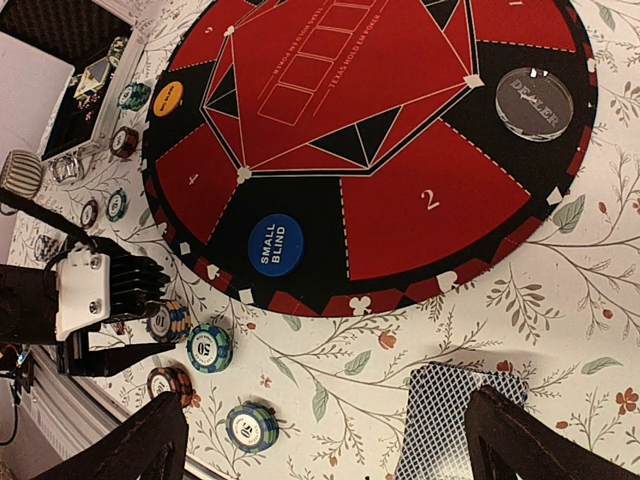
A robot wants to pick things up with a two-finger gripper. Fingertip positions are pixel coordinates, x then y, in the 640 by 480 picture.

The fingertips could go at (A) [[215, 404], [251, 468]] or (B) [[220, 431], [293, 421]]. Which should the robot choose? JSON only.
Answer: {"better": "B", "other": "slips"}

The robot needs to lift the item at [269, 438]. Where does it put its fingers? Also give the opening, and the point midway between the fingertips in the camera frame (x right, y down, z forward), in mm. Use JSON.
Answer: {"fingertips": [[236, 392], [273, 459]], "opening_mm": 61, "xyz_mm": [-52, 147, 235]}

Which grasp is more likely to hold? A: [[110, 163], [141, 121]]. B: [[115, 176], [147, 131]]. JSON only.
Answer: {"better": "A", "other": "slips"}

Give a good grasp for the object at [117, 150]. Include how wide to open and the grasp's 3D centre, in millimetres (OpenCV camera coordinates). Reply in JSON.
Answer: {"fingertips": [[115, 164], [136, 122]], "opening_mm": 60, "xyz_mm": [-250, -121, 373]}

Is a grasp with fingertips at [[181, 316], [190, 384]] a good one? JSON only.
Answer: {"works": false, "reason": "misses"}

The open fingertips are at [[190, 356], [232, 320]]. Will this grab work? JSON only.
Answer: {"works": true}

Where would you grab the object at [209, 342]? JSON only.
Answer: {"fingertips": [[209, 311], [219, 383]]}

